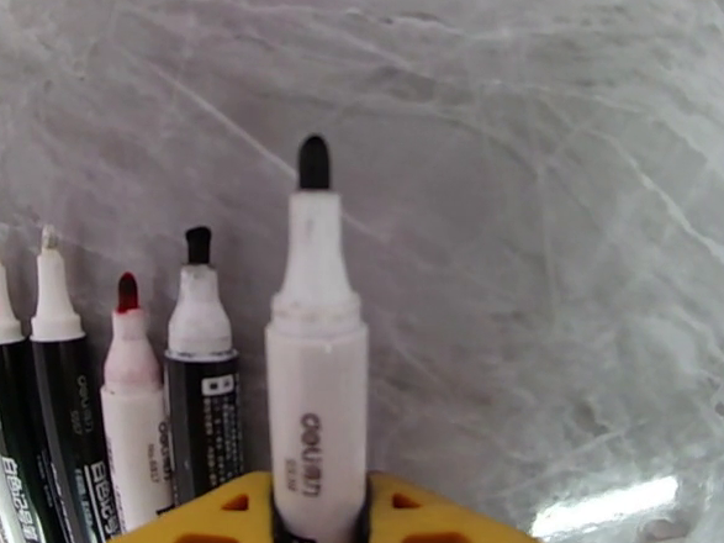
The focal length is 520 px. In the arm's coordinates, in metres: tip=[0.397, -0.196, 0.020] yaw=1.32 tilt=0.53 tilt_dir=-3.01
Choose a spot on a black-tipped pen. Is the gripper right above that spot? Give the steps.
Black-tipped pen: pixel (312, 162)
Where the gripper would land: (338, 492)
Error right in the picture ≈ -0.001 m
Error up in the picture ≈ 0.059 m
Picture right, in the arm's axes = (cos(yaw), sin(yaw)) = (cos(1.32), sin(1.32)) = (0.248, 0.969)
Picture up, in the arm's axes = (-sin(yaw), cos(yaw)) = (-0.969, 0.248)
Move = error right * picture right + error up * picture up = -0.001 * (0.248, 0.969) + 0.059 * (-0.969, 0.248) = (-0.057, 0.014) m
Goal = tip + move = (0.397, -0.196) + (-0.057, 0.014) = (0.340, -0.182) m
Length of the move = sqrt((-0.057)^2 + 0.014^2) = 0.059 m
Lined up (within 0.02 m)? 0.059 >= 0.02, so no
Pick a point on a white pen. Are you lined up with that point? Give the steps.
White pen: pixel (315, 333)
Where the gripper would land: (338, 492)
Error right in the picture ≈ 0.001 m
Error up in the picture ≈ 0.035 m
Picture right, in the arm's axes = (cos(yaw), sin(yaw)) = (cos(1.32), sin(1.32)) = (0.248, 0.969)
Picture up, in the arm's axes = (-sin(yaw), cos(yaw)) = (-0.969, 0.248)
Move = error right * picture right + error up * picture up = 0.001 * (0.248, 0.969) + 0.035 * (-0.969, 0.248) = (-0.034, 0.010) m
Goal = tip + move = (0.397, -0.196) + (-0.034, 0.010) = (0.363, -0.186) m
Length of the move = sqrt((-0.034)^2 + 0.010^2) = 0.035 m
Lined up (within 0.02 m)? 0.035 >= 0.02, so no
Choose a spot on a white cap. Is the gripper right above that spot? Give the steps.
White cap: pixel (54, 321)
Where the gripper would land: (338, 492)
Error right in the picture ≈ -0.067 m
Error up in the picture ≈ 0.029 m
Picture right, in the arm's axes = (cos(yaw), sin(yaw)) = (cos(1.32), sin(1.32)) = (0.248, 0.969)
Picture up, in the arm's axes = (-sin(yaw), cos(yaw)) = (-0.969, 0.248)
Move = error right * picture right + error up * picture up = -0.067 * (0.248, 0.969) + 0.029 * (-0.969, 0.248) = (-0.045, -0.058) m
Goal = tip + move = (0.397, -0.196) + (-0.045, -0.058) = (0.352, -0.254) m
Length of the move = sqrt((-0.045)^2 + (-0.058)^2) = 0.073 m
Lined up (within 0.02 m)? 0.073 >= 0.02, so no
